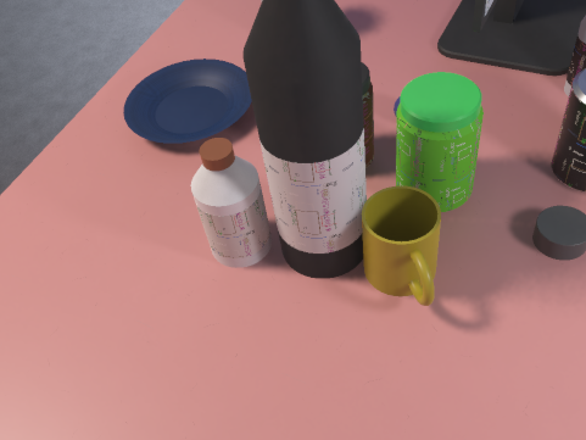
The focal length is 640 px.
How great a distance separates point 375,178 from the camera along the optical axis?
707mm

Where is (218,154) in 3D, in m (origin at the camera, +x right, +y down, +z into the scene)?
(-0.065, -0.058, 0.564)

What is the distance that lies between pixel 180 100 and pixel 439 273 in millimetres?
415

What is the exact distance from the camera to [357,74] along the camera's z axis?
479 mm

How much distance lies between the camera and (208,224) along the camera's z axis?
60.7 centimetres

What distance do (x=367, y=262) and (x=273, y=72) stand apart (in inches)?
8.59

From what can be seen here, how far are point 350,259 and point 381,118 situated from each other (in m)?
0.229

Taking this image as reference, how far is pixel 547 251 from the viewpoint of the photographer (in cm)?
60.9

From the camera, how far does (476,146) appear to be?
2.018ft

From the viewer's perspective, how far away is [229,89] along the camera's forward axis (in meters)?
0.831

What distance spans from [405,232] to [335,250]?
8.1cm

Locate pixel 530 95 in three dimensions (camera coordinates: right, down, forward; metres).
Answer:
(0.280, -0.147, 0.768)

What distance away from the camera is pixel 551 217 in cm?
61.5

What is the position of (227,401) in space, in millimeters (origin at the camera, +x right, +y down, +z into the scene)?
(-57, 157, 550)

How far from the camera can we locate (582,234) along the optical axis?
0.598m

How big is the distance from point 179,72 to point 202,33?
4.51 inches

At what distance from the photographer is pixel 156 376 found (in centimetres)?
57.4

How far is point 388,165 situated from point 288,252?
17.4 cm
